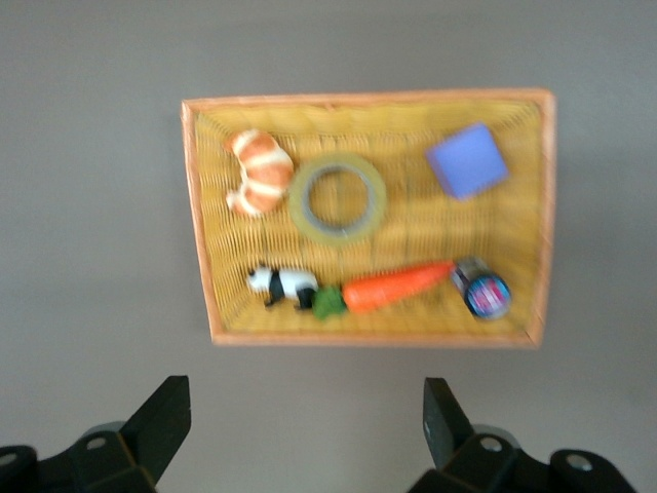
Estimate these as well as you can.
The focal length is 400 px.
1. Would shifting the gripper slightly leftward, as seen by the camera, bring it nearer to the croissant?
Yes.
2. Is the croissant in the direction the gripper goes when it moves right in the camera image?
No.
